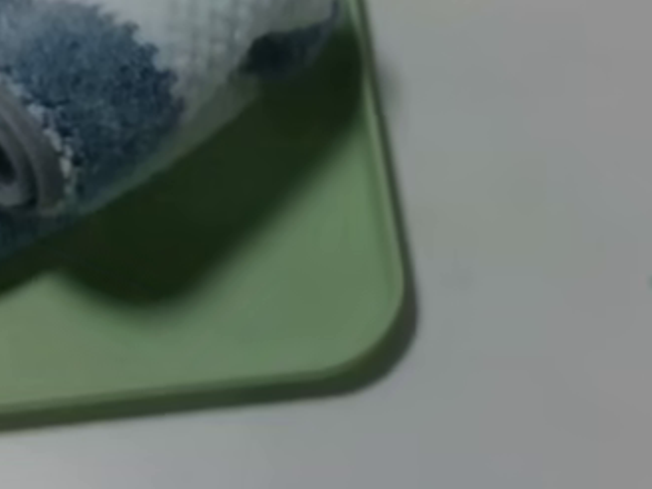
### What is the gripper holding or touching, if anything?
Can't tell; no gripper is clearly visible

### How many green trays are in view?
One

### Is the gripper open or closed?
It can't be determined, because the gripper's fingers aren't clearly visible in the photo.

### depth from camera for pixel <537, 86>
Approximately 445 millimetres

### In this picture, how far from the camera is pixel <106, 279>?
Approximately 398 millimetres

